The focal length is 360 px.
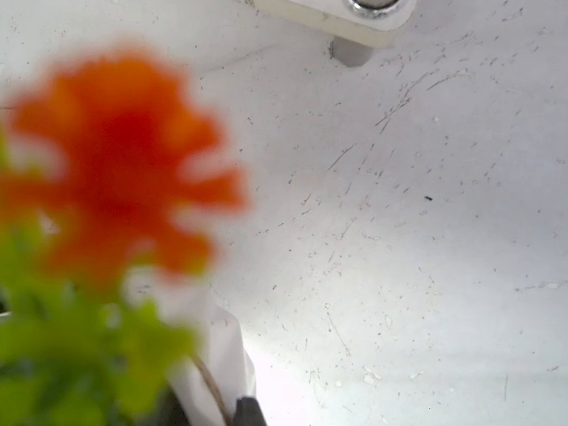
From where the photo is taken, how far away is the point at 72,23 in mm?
248

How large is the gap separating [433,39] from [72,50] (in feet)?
0.818

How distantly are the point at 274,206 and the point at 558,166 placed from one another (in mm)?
162

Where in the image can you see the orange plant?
[116, 162]

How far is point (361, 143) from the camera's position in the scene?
243 mm

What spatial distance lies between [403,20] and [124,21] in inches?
7.46

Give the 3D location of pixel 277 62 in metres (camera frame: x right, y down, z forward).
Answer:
(-0.006, -0.094, 0.246)

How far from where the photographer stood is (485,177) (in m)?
0.242

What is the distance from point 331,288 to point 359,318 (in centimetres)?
2.4

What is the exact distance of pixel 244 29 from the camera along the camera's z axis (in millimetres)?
246

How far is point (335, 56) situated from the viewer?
0.242 metres

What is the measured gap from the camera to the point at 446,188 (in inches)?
9.54

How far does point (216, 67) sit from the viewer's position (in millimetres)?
246

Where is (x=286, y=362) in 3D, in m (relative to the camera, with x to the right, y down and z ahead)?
(0.000, 0.091, 0.239)

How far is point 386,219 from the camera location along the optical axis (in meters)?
0.242
